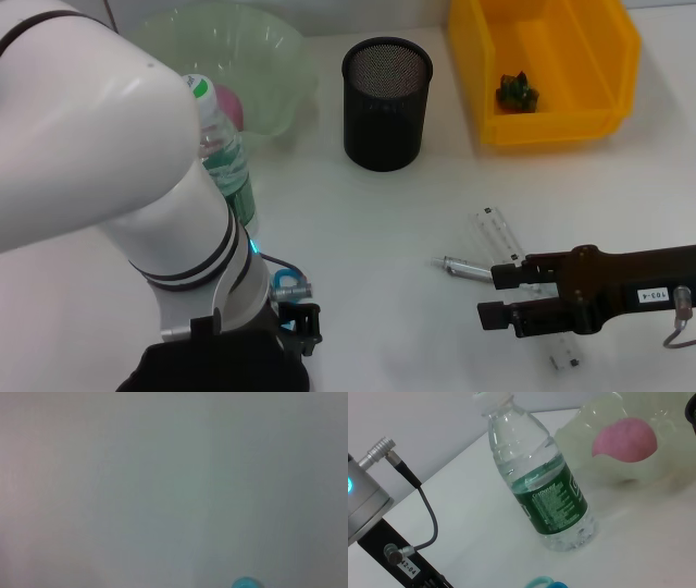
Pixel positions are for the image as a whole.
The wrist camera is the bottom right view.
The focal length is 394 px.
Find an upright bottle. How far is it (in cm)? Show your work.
Position in the image: (540, 487)
Edges: (504, 480), (560, 450)
Span in pixels = √((560 - 504)² + (480 - 450)²) = 64 px
Actual span ≈ 5.9 cm
Depth = focal length · actual span / span in pixels = 394 · 5.9 / 64 = 36.3 cm
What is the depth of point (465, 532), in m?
0.574
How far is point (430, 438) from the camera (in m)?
0.880
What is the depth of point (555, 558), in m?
0.410
